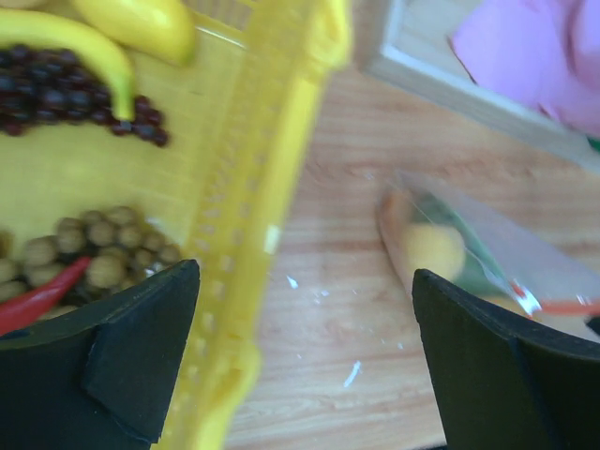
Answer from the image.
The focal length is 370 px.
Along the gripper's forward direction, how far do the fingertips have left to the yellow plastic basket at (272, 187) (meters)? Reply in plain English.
Depth-wise, along the approach, the yellow plastic basket at (272, 187) lies in front of the fingers by 0.046 meters.
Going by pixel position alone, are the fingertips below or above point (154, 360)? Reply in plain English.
In the camera image, the fingertips are above point (154, 360).
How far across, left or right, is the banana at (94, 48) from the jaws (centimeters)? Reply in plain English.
Taken left-right from the claw, the banana at (94, 48) is located 19.5 centimeters left.
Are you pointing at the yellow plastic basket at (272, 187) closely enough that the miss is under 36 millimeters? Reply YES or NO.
YES.
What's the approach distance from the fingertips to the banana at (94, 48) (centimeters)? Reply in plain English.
Projected onto the approach axis, the distance from the fingertips to the banana at (94, 48) comes to 24.6 centimeters.
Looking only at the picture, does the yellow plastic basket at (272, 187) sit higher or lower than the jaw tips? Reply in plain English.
In the picture, the yellow plastic basket at (272, 187) appears higher than the jaw tips.
